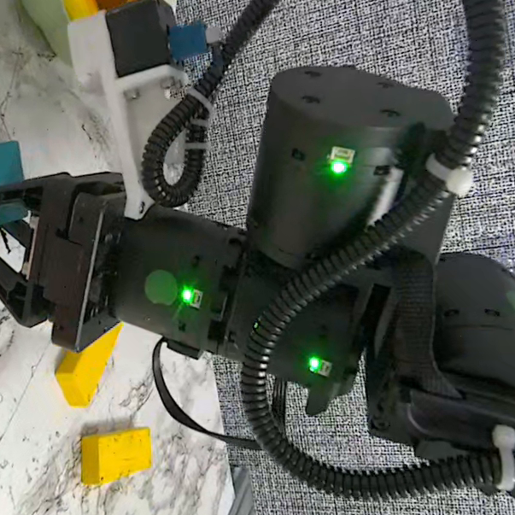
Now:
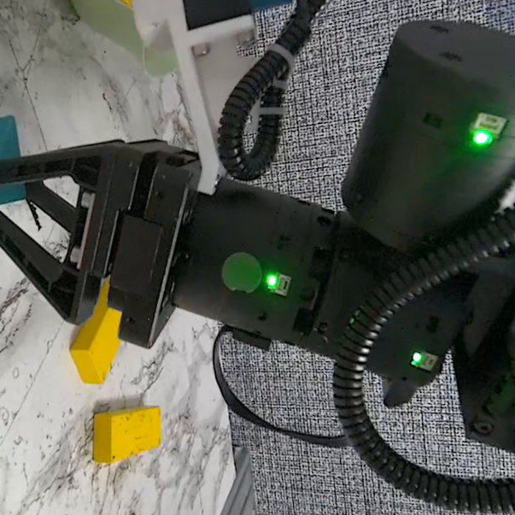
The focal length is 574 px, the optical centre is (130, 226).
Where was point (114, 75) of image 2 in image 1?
[93, 106]
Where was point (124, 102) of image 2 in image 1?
[104, 131]
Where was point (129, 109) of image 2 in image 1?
[109, 138]
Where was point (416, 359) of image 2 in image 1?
moved
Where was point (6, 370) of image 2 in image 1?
out of view
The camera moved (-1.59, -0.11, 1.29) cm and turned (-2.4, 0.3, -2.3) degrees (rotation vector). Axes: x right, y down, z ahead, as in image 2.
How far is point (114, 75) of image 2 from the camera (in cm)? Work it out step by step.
Same point in image 1: (93, 106)
Lens distortion: small, but non-square pixels can throw off triangulation
Estimated depth ≈ 45.9 cm
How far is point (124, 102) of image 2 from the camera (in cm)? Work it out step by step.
Same point in image 1: (104, 131)
Lens distortion: small, but non-square pixels can throw off triangulation
Estimated depth ≈ 47.2 cm
